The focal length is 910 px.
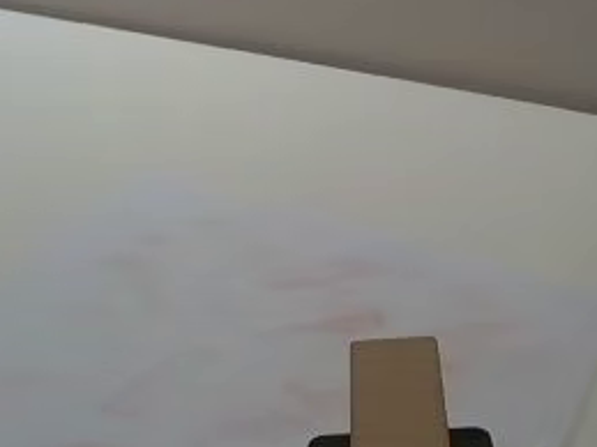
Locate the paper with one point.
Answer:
[56, 434]

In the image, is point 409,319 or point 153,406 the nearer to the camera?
point 153,406

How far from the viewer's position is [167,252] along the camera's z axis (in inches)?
14.22

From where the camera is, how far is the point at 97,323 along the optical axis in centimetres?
32.7

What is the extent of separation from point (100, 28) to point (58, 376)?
310mm

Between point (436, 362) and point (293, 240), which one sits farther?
point (293, 240)

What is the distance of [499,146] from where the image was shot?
423 mm

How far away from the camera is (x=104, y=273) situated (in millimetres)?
351

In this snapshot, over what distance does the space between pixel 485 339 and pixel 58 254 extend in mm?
168

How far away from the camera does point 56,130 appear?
44.9 centimetres

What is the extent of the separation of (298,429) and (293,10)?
28.8 cm

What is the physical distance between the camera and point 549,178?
1.296 ft

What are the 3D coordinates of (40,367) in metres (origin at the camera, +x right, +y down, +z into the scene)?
(-0.085, 0.048, 0.310)

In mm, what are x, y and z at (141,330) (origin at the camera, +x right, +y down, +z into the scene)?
(-54, 38, 323)

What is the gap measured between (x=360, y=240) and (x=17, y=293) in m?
0.131

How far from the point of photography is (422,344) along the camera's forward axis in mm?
177

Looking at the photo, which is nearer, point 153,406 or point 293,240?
point 153,406

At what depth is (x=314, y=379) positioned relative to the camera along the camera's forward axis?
29.9 cm
